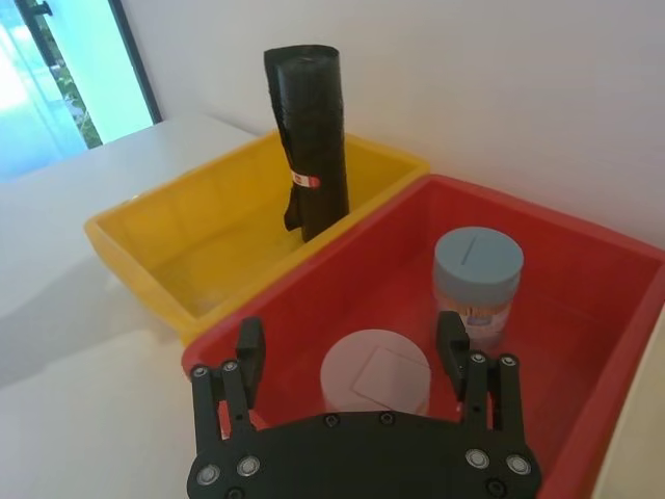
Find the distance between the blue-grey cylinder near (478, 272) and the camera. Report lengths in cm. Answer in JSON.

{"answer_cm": 22.2}

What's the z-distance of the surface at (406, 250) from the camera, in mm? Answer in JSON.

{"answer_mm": 336}

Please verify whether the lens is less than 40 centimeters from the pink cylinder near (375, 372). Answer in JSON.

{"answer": true}

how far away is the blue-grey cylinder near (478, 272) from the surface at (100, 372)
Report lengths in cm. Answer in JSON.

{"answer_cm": 27.4}

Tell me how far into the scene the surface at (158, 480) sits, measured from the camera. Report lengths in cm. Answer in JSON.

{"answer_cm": 23.6}

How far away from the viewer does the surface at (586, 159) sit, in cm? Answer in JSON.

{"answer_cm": 28.7}

